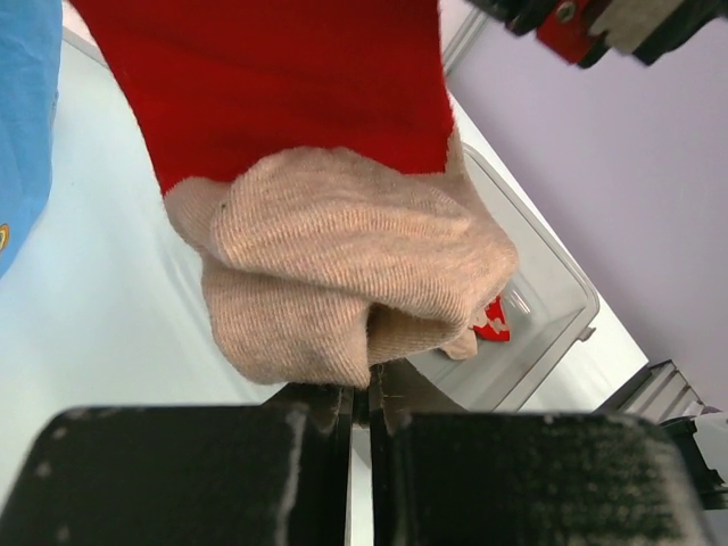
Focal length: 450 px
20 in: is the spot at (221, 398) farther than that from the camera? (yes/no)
no
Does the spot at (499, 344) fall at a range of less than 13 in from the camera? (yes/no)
no
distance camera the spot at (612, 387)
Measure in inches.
The image puts the spot at (612, 387) at a depth of 26.5 in.
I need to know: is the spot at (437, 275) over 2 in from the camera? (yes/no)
yes
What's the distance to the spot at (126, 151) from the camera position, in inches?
In this image, the depth of the spot at (126, 151) is roughly 18.7 in.
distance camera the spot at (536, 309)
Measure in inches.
The z-distance from the camera to the spot at (536, 309) is 25.6 in.
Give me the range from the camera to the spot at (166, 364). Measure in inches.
The spot at (166, 364) appears at a camera distance of 14.8 in.
